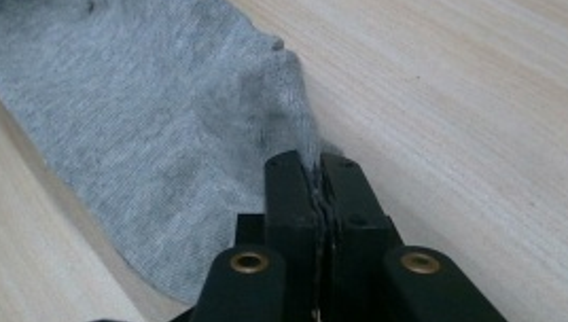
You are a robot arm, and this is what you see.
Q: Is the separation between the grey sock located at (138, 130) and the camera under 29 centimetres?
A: yes
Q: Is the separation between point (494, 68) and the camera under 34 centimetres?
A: yes
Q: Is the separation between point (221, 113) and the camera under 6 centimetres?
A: no
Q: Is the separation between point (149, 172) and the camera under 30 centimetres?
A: yes
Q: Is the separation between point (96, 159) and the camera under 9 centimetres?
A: no
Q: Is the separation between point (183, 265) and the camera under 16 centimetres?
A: yes
